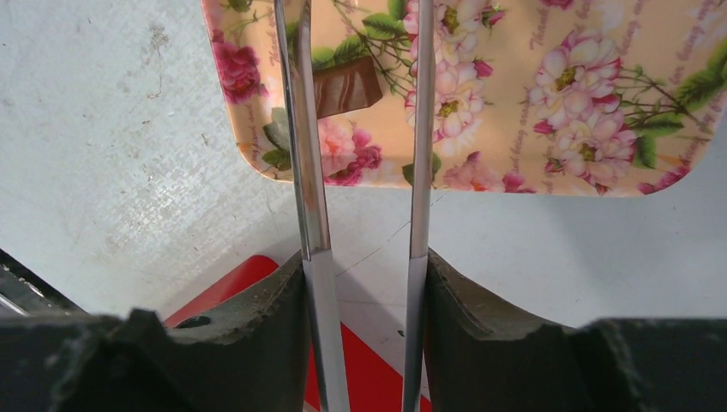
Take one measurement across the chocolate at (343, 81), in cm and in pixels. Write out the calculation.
True size ≈ 2.1 cm
Endpoints: (339, 65), (350, 109)
Size in pixels = √((350 - 339)² + (109 - 65)²) = 45 px
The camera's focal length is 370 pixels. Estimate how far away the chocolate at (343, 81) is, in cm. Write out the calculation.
Depth = focal length × true size / size in pixels = 370 × 2.1 / 45 = 17.3 cm
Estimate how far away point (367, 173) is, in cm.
19.3
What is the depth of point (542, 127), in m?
0.172
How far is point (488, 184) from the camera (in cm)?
18.0
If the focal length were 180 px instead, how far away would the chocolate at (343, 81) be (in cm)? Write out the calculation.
Depth = focal length × true size / size in pixels = 180 × 2.1 / 45 = 8.4 cm
